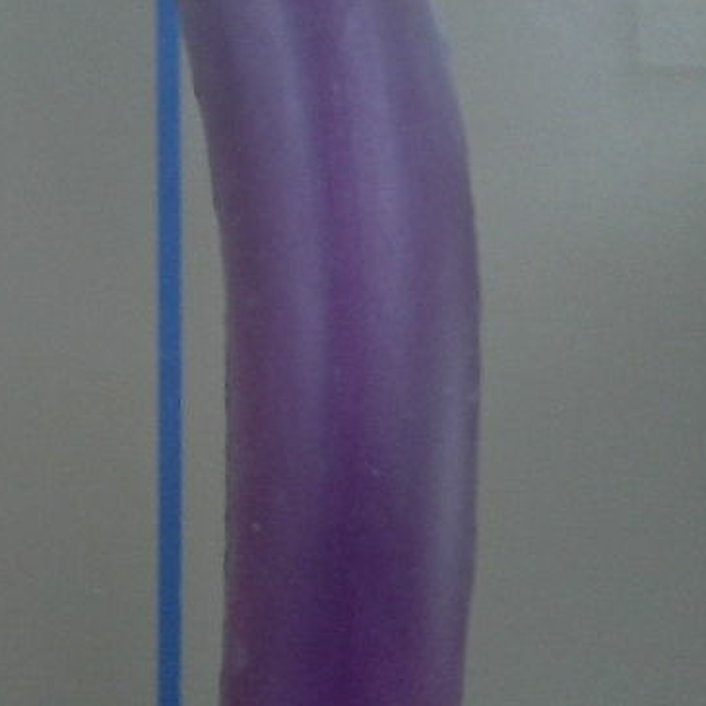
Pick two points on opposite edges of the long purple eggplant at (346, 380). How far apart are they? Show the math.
Actual size ≈ 2.4 cm
Opposite edges: (227, 388), (478, 372)
Size in the image = sqrt((478 - 227)^2 + (388 - 372)^2) = 252 px
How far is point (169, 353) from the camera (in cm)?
37.6
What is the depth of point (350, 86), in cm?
7.6
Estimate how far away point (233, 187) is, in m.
0.082
